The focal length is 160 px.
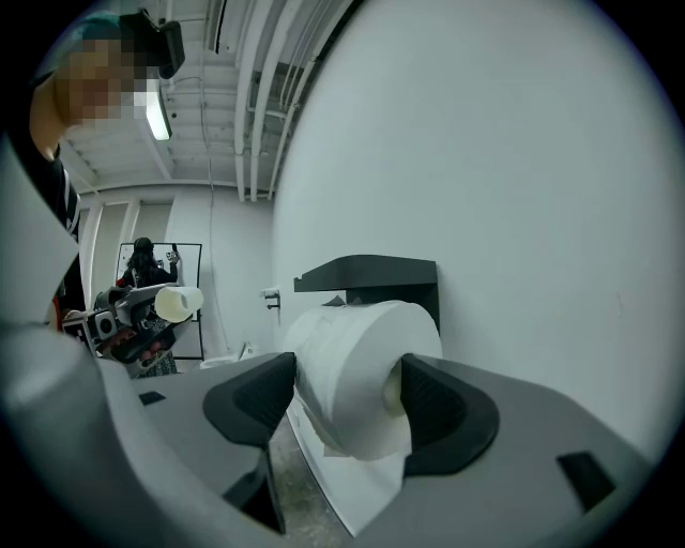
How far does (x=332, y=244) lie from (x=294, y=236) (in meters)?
0.491

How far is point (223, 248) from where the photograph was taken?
2205 millimetres

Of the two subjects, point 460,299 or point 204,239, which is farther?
point 204,239

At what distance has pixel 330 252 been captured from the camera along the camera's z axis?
1.311ft

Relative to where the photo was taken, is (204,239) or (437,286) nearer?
(437,286)

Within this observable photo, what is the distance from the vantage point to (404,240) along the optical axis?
19.5 centimetres

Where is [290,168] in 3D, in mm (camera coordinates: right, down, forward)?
(-444, -891, 1188)

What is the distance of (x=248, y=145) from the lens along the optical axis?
146.1cm

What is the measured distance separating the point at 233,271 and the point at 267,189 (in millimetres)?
1504

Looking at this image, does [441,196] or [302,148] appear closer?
[441,196]

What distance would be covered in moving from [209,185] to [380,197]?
11.958ft

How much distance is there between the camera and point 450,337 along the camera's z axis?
0.136 meters

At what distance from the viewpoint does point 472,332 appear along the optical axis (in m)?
0.118

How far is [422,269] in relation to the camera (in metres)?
0.135

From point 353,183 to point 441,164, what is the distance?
0.194 metres

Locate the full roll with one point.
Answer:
(359, 376)

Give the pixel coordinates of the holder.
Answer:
(369,277)

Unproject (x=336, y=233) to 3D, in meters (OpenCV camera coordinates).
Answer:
(-0.016, -0.093, 0.367)

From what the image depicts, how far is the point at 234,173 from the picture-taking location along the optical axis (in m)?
2.214
